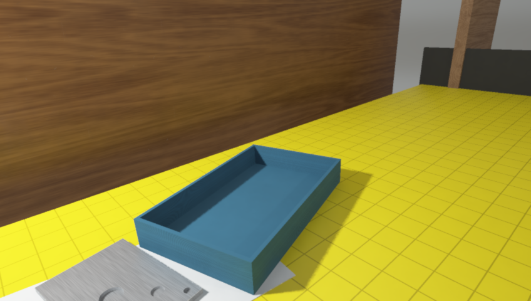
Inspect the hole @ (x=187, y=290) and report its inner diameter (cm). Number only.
1
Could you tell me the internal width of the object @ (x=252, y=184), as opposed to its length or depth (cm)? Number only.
22
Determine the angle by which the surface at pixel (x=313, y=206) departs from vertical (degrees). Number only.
0
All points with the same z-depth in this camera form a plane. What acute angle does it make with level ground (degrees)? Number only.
68
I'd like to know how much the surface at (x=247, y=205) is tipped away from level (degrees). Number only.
0
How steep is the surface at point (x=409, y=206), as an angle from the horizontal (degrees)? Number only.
0
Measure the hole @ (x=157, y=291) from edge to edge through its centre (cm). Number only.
2
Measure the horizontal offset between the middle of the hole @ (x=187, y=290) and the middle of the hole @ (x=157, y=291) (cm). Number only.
4
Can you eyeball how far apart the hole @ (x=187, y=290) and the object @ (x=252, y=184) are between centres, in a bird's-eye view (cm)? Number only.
24
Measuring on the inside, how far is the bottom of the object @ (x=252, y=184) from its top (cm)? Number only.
5
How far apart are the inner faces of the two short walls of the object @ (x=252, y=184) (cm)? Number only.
37
